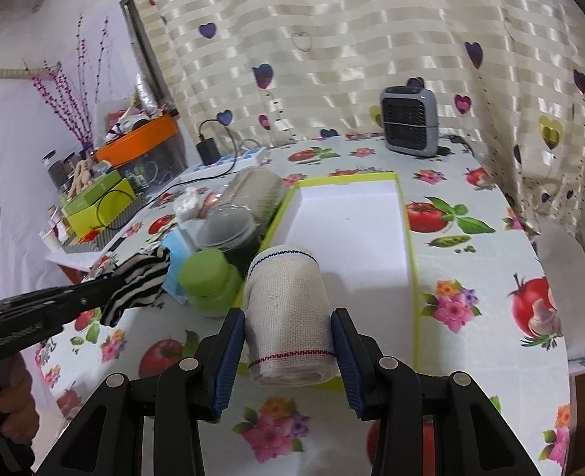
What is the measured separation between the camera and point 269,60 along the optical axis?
0.50m

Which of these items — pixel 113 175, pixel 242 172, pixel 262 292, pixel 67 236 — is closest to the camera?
pixel 262 292

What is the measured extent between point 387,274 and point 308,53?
0.52m

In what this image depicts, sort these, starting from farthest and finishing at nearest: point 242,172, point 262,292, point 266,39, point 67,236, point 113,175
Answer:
point 67,236, point 113,175, point 266,39, point 242,172, point 262,292

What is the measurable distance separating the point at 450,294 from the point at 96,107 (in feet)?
3.22

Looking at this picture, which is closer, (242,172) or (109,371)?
(109,371)

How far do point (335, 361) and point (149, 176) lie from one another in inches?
31.94

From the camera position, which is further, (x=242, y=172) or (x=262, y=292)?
(x=242, y=172)

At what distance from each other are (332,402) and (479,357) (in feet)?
0.41

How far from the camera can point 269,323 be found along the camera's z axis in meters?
0.11

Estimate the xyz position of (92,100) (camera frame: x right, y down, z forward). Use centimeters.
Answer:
(-76.2, -54.7, 64.2)

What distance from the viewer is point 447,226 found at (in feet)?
0.88

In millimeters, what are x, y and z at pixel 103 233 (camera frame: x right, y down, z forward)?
(-491, -19, 530)

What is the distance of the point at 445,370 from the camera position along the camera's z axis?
0.490ft

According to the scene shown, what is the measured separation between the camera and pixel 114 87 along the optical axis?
67.4cm

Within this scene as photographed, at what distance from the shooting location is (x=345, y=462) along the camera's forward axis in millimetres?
119

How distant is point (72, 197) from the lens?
0.74m

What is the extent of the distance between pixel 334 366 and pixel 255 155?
560 millimetres

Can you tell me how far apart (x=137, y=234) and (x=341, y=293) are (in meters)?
0.48

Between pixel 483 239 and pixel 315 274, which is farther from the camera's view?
pixel 483 239

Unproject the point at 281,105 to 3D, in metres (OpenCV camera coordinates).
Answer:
(-0.025, -0.340, 0.589)

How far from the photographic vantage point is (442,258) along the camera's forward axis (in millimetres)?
235

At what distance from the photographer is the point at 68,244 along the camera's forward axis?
0.64 metres
